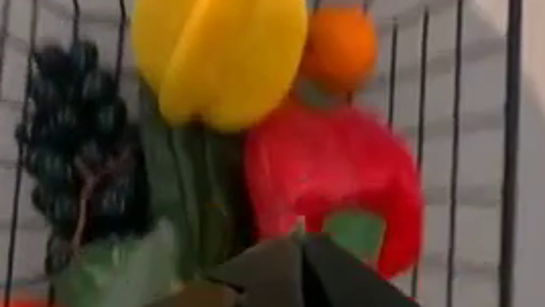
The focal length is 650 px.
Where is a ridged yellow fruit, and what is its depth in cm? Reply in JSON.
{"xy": [220, 15], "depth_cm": 23.6}
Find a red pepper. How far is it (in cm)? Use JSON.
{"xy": [330, 161], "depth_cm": 26.0}
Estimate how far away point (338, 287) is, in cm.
8.3
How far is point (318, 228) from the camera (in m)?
0.26
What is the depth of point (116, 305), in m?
0.28
